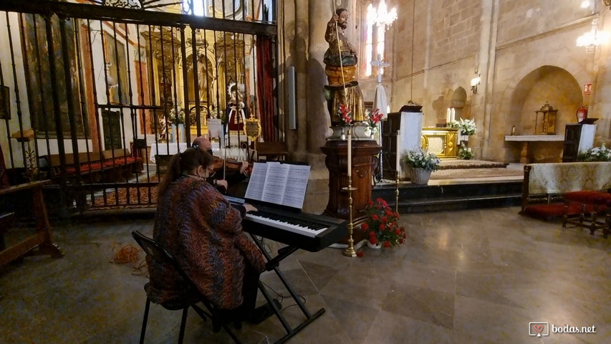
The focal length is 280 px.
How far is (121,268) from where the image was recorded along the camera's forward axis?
9.41 feet

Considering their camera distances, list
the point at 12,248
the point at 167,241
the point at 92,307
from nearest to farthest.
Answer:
the point at 167,241
the point at 92,307
the point at 12,248

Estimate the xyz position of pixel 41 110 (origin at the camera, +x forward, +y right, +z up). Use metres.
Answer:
(5.59, -5.24, 1.23)

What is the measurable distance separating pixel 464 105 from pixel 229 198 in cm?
1229

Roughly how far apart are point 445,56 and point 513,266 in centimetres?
1126

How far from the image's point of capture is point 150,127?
9500 millimetres

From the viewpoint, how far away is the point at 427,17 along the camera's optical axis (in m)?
12.3

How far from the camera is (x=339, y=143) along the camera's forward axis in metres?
3.40

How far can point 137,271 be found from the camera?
2.78 meters

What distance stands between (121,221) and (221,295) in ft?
12.1

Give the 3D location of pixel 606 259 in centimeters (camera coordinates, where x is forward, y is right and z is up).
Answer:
(295, 314, -91)

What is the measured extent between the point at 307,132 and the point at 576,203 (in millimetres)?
4347

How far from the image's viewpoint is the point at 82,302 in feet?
7.47

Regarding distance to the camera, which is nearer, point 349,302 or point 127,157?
point 349,302

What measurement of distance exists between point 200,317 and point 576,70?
10.6 metres

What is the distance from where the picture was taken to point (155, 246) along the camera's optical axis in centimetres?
133

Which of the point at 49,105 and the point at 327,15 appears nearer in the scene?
the point at 327,15

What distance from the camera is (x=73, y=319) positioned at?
206cm

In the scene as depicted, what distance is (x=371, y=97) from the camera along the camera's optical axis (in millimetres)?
15562

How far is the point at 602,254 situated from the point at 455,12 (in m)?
11.0

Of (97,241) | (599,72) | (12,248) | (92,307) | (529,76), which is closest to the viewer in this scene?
(92,307)

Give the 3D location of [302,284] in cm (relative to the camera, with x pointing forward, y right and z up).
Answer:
(252, -3, -100)

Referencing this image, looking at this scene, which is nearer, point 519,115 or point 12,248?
point 12,248
